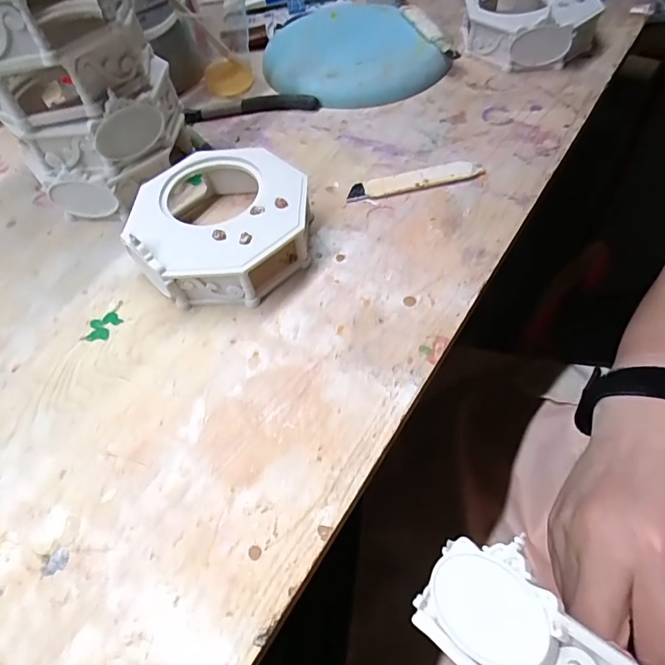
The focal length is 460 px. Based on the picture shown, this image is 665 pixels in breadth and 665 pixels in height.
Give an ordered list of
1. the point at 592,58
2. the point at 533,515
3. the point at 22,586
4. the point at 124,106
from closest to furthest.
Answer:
1. the point at 22,586
2. the point at 124,106
3. the point at 533,515
4. the point at 592,58

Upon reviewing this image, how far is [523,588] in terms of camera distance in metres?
0.16

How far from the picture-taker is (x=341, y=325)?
27.9 centimetres

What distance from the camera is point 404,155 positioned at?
0.37 metres

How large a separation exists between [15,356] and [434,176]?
0.31m

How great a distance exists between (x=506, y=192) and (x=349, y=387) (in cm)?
19.5

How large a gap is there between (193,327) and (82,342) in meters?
0.07

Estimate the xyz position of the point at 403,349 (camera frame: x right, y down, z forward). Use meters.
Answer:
(0.041, 0.009, 0.267)

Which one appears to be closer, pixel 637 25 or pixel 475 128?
pixel 475 128

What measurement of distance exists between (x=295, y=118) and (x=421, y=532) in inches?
14.82

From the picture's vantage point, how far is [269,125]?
405mm

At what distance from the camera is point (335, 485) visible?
0.23 metres

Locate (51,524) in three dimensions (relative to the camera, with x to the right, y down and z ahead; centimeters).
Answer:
(-13.7, 9.3, 22.5)

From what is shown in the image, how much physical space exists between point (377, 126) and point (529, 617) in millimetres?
358

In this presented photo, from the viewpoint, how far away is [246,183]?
343mm

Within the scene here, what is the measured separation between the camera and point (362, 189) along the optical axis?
1.133 ft

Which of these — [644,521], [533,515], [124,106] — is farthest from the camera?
[533,515]

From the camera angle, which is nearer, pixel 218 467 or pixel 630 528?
pixel 630 528

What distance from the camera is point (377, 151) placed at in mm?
372

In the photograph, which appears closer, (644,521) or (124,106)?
(644,521)

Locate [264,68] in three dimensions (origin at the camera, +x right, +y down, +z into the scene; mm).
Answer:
(-69, -268, 459)

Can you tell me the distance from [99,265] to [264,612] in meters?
0.25

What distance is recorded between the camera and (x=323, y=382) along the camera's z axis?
0.26 meters
